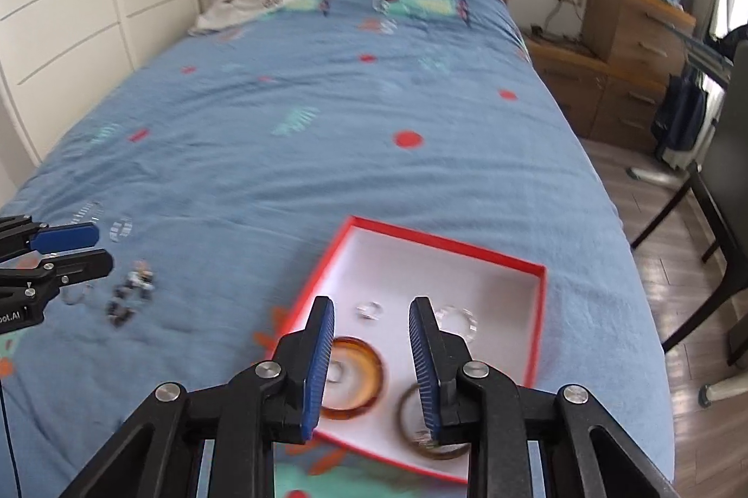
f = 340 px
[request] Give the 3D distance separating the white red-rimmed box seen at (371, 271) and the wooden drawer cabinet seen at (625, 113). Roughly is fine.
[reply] Roughly 166 cm in a straight line.
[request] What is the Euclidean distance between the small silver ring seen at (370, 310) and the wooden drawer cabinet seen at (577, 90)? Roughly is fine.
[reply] Somewhere around 153 cm.
